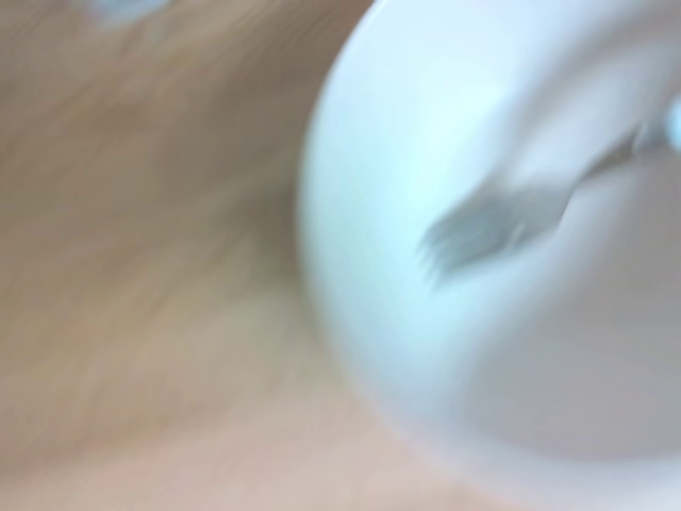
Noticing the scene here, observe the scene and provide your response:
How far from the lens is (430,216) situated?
11.73 inches

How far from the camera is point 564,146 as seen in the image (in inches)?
11.66

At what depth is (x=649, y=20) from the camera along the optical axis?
0.924 feet

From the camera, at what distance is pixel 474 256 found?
0.295 meters

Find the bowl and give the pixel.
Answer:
(511, 395)

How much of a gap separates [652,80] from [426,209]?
114 mm

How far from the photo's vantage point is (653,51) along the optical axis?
284mm

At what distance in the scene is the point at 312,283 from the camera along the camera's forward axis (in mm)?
313

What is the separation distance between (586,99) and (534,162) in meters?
0.036

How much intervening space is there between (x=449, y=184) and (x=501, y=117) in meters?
0.039

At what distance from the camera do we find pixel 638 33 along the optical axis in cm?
28.4

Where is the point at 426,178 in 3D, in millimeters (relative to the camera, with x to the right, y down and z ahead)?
(36, -38, 297)

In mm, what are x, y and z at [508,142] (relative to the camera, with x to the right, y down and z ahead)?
(74, -55, 300)

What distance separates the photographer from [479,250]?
0.295m

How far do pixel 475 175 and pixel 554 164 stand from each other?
3.6cm

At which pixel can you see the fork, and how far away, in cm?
[484, 226], 29.7 cm
